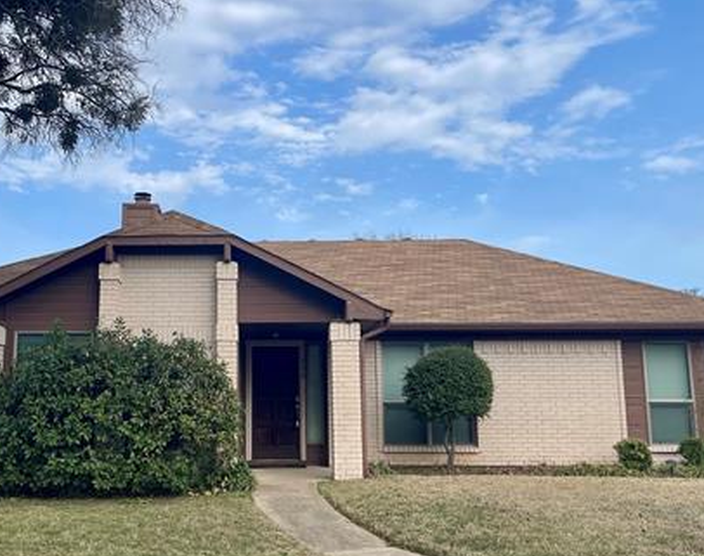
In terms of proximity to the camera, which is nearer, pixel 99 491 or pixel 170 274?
pixel 99 491

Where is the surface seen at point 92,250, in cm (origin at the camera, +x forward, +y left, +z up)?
(1506, 441, 47)

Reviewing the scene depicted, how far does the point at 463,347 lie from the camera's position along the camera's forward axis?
16633 millimetres

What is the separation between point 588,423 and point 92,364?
30.3 feet

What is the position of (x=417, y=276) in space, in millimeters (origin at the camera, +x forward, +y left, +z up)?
(19671, -1411, 40)

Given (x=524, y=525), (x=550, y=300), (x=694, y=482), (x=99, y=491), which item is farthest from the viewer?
(x=550, y=300)

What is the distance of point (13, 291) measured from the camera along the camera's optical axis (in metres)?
15.1

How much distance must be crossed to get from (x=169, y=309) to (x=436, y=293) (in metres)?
5.85

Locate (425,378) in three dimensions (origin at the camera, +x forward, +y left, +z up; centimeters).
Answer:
(1591, -129, -176)

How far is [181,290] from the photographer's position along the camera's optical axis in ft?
50.1

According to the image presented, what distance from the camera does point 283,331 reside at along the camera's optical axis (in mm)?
16734

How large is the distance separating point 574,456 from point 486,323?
2.93 m

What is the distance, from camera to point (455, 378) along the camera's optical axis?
1571 cm

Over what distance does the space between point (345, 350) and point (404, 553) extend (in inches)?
234

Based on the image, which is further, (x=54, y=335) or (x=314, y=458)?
(x=314, y=458)

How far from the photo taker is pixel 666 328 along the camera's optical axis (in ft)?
55.9

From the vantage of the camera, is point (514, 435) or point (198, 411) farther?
point (514, 435)

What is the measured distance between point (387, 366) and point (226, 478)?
4.84 metres

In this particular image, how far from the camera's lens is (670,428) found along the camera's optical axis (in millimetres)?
17263

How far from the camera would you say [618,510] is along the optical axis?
452 inches

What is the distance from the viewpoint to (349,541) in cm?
974

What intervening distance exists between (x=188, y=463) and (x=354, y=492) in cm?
243

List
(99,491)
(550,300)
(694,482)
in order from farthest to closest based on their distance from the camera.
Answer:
(550,300), (694,482), (99,491)
